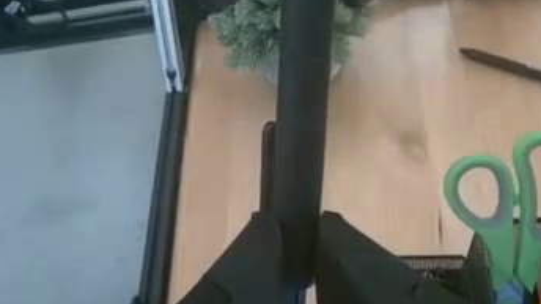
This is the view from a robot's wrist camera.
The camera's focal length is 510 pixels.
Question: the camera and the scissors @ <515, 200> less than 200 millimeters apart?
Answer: no

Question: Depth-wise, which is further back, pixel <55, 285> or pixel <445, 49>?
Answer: I think pixel <55, 285>.

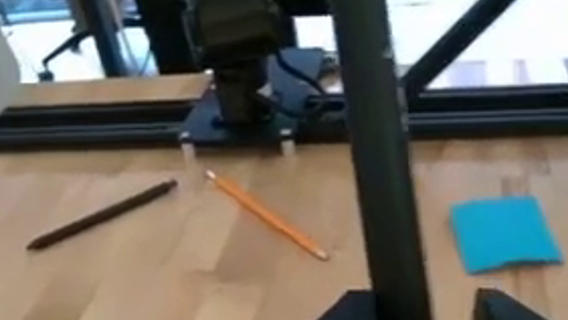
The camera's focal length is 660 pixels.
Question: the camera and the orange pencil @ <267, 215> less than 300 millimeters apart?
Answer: no

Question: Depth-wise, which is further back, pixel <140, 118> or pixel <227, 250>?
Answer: I think pixel <140, 118>.

